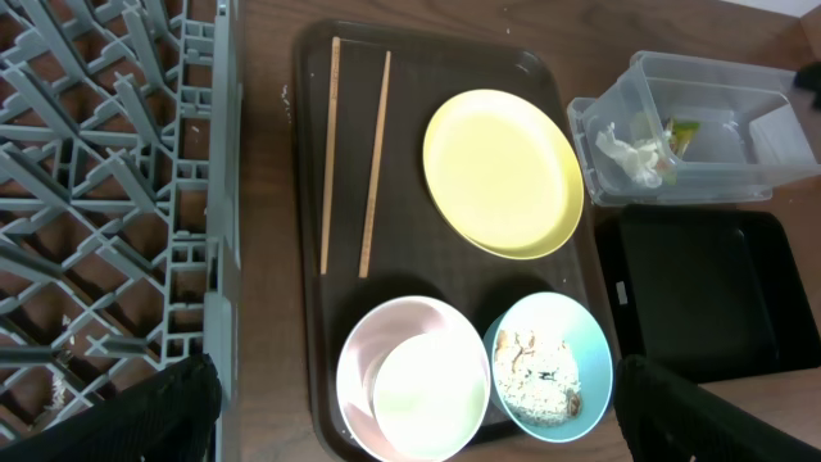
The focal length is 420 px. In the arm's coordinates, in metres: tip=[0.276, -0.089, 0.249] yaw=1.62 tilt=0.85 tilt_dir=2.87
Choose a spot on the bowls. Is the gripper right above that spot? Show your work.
Bowls: pixel (366, 353)
Going straight down, the gripper lands at: (298, 376)
Error right in the image ≈ 0.046 m
Error up in the image ≈ 0.018 m
Image right, in the arm's axes = (cos(yaw), sin(yaw)) = (cos(1.62), sin(1.62)) = (-0.049, 0.999)
Image up, in the arm's axes = (-sin(yaw), cos(yaw)) = (-0.999, -0.049)
Move = error right × image right + error up × image up = 0.046 × (-0.049, 0.999) + 0.018 × (-0.999, -0.049) = (-0.020, 0.045) m
Goal = tip + move = (0.276, -0.089) + (-0.020, 0.045) = (0.256, -0.044) m
Length of the move = √((-0.020)² + 0.045²) = 0.049 m
Lined up (within 0.02 m)? 0.049 ≥ 0.02, so no
